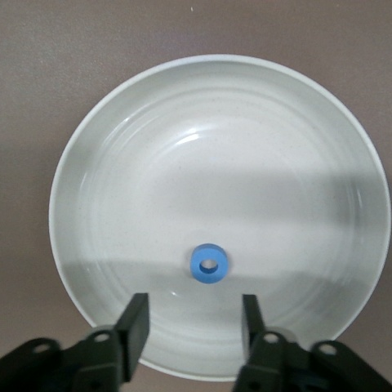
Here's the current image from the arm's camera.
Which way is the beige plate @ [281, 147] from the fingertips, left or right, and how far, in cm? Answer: Right: 5.0 cm.
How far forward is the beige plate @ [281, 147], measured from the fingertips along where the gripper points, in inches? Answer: 1.6 in.
